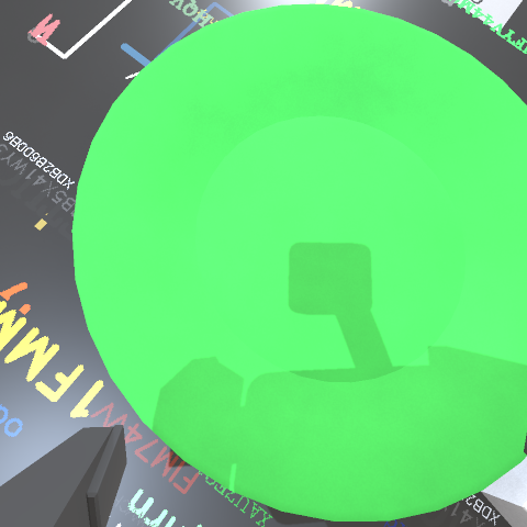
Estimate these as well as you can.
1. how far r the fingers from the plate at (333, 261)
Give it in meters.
0.114 meters
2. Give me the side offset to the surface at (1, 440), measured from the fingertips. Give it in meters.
0.109 meters left
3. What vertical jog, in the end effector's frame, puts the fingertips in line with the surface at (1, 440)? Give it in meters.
0.049 meters down
